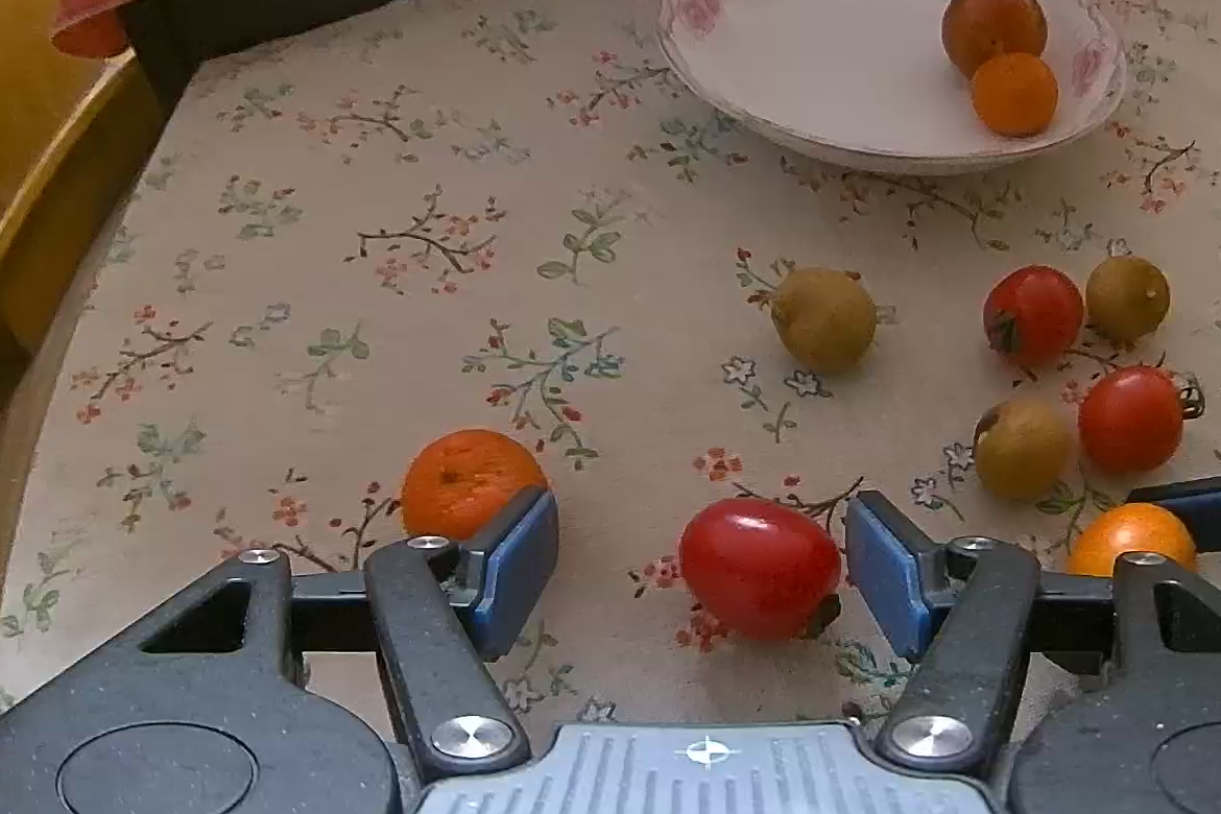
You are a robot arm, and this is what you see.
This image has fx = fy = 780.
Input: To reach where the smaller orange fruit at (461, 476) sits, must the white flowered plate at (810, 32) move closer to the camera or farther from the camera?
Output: closer
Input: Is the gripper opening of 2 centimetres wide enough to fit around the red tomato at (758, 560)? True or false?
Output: false
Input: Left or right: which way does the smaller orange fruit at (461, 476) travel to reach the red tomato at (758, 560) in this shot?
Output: right
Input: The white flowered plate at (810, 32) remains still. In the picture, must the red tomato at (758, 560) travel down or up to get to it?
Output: up
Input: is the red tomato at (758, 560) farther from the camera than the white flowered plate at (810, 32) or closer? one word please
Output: closer
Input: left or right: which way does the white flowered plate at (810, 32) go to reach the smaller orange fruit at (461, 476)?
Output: left
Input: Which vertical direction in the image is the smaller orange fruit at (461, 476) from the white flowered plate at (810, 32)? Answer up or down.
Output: down
